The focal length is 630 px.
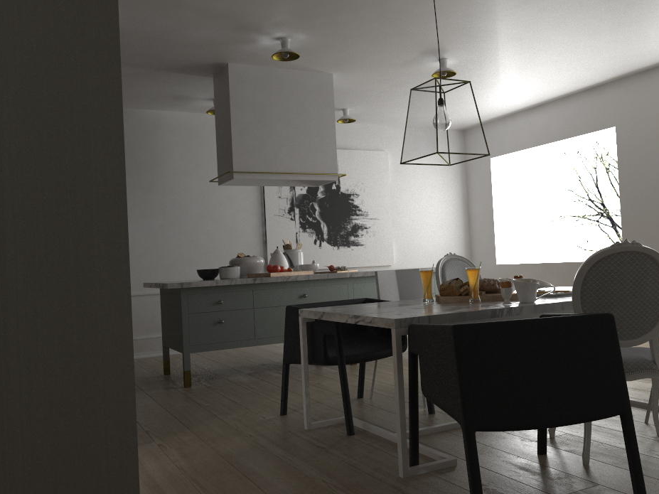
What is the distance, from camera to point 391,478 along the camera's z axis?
230cm

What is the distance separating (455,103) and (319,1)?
2989 mm

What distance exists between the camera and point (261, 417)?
3.34 metres

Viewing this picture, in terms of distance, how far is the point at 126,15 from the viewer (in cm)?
388

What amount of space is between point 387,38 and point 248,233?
275cm

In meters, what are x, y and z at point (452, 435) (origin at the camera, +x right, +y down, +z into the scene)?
(0.55, 0.84, 2.81)

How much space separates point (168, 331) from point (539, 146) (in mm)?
4405

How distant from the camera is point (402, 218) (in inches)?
291

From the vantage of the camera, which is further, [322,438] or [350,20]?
[350,20]

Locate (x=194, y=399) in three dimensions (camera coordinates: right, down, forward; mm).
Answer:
(-834, 944, 3900)

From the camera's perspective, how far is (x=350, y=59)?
490cm

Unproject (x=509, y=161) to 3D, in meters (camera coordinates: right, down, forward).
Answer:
(2.21, -1.05, 7.74)

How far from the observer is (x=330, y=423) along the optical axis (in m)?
3.11

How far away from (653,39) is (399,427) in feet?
13.1

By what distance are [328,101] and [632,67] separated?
2.70 metres

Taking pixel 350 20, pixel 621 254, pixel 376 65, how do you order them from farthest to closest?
pixel 376 65 → pixel 350 20 → pixel 621 254

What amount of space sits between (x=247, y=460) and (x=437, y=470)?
31.2 inches

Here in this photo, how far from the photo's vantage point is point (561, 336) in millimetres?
1977

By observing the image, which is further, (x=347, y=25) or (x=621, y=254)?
(x=347, y=25)

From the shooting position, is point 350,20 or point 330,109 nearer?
point 350,20

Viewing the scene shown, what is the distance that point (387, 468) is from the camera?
2.41 metres

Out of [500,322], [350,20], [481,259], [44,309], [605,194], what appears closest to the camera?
[44,309]

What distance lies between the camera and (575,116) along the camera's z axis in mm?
6304
